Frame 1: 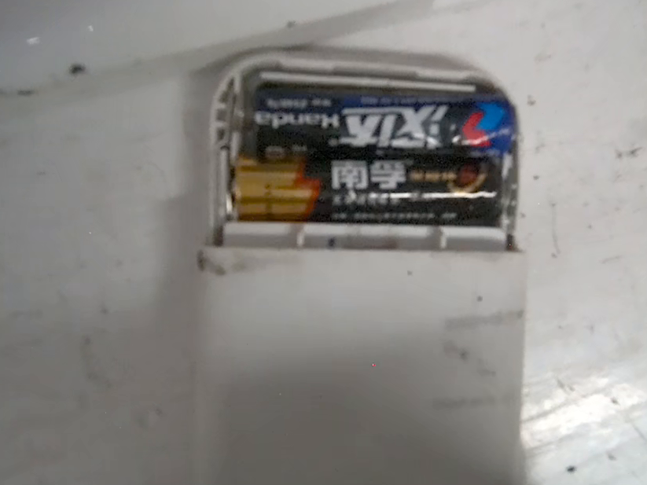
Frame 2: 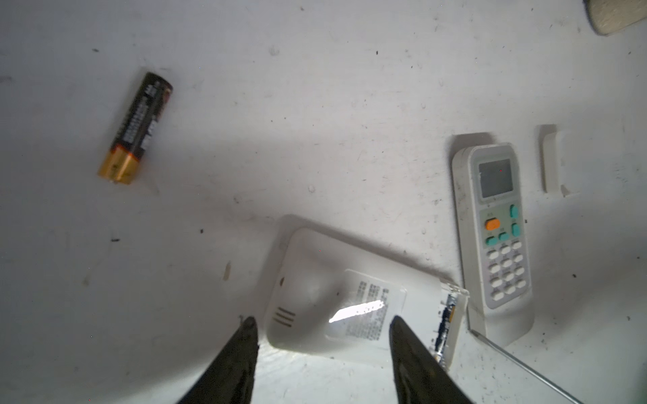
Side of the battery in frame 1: right.
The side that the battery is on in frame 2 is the left.
